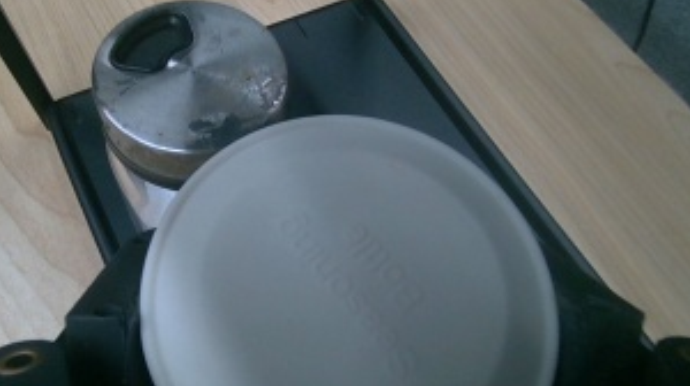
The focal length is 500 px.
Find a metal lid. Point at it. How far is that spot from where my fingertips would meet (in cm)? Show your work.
Where the fingertips would meet: pixel (316, 262), depth ~ 11.2 cm
Metal lid: pixel (187, 67), depth ~ 13.4 cm
Forward = object depth - fingertip depth = 13.4 - 11.2 = 2.2 cm
Right of the fingertips ~ -3.3 cm
Down from the fingertips ~ -5.1 cm
Straight-line distance = sqrt(forward**2 + right**2 + down**2) = sqrt(2.2**2 + (-3.3)**2 + (-5.1)**2) = 6.5 cm
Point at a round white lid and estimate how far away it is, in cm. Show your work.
Position in the image: (348, 302)
Edge pixels: (141, 306), (555, 306)
Apparent span = 555 - 141 = 414 px
True span ~ 6.1 cm
Distance from the camera = focal length * true span / apparent span = 500 * 6.1 / 414 = 7.4 cm
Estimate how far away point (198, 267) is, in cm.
7.6
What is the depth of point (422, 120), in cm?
26.3
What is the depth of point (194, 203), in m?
0.079
